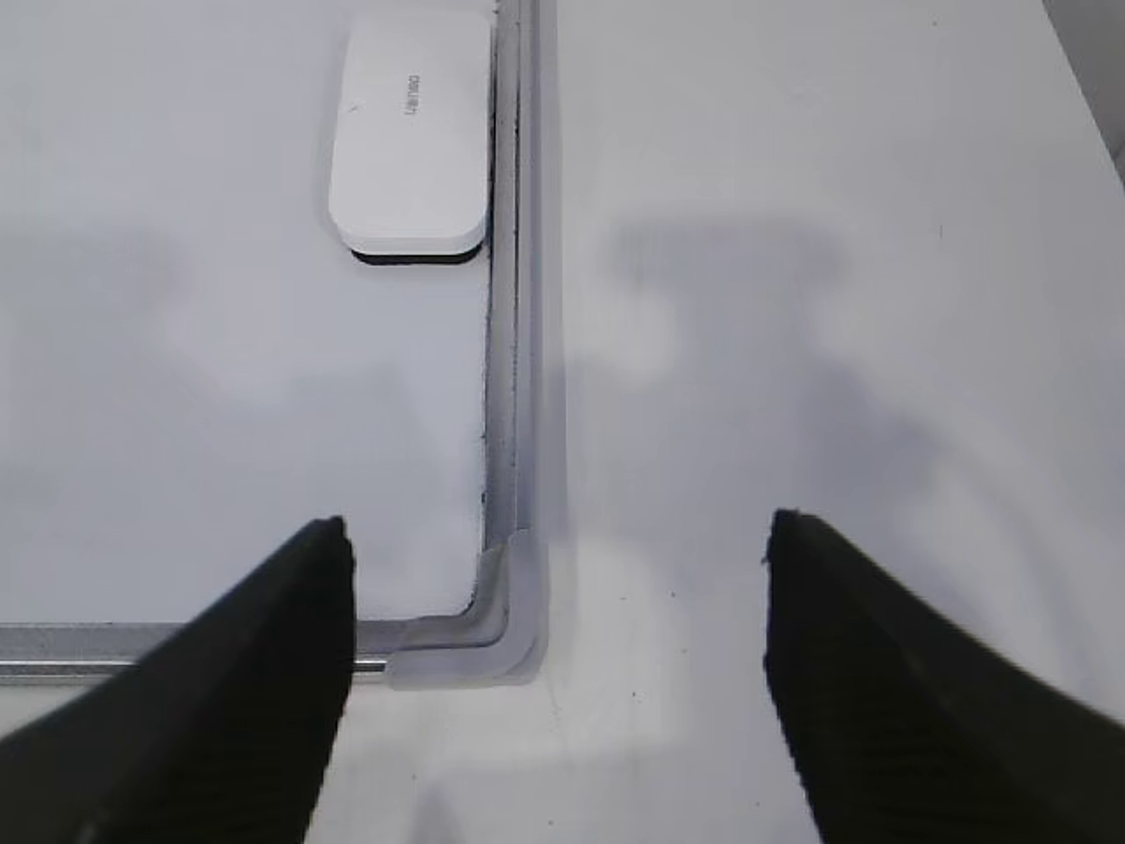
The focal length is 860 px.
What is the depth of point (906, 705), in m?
0.08
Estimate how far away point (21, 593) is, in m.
0.28
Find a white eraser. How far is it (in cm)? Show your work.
Position in the image: (408, 197)
Edge pixels: (336, 133), (489, 137)
Size in pixels = sqrt((489 - 336)^2 + (137 - 133)^2) = 153 px
Actual size: about 6.4 cm
Depth = focal length * actual size / size in pixels = 860 * 6.4 / 153 = 36.0 cm
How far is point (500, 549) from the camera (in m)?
0.29
